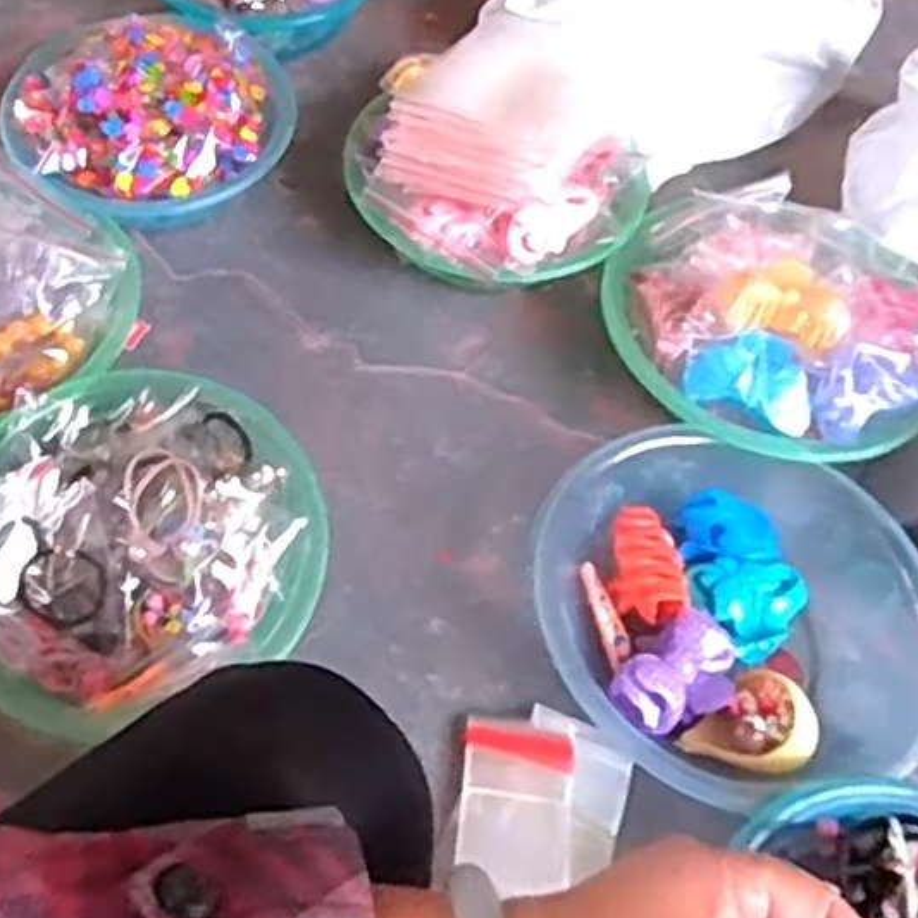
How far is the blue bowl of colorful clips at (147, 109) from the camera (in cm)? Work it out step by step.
Opposite edges: (0, 117), (298, 117)
Actual span: about 25.6 cm
Span in pixels = 298 - 0 = 298 px
Focal length: about 1080 px
Distance = focal length * actual span / span in pixels = 1080 * 25.6 / 298 = 92.8 cm
